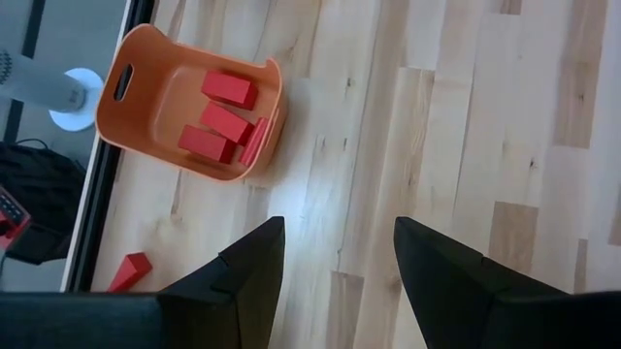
The width across the red block near [227, 88] works out to 3.3 cm.
The length of the red block near [227, 88] is about 6.8 cm.
Along the camera's viewing axis, the red block near [227, 88] is 38.8 cm out.
Seen from the camera, the orange bin near [143, 117] lies at a depth of 41.4 cm.
